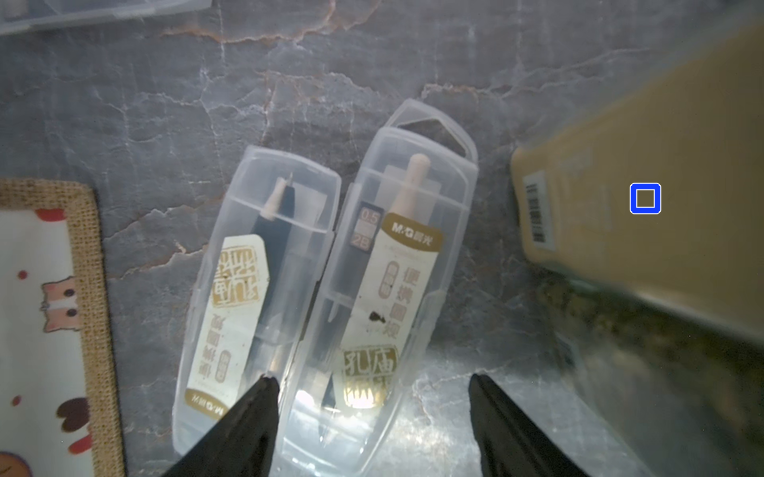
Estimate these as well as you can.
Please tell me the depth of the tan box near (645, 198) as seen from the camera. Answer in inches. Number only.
1.9
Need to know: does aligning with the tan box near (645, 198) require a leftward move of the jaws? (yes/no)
No.
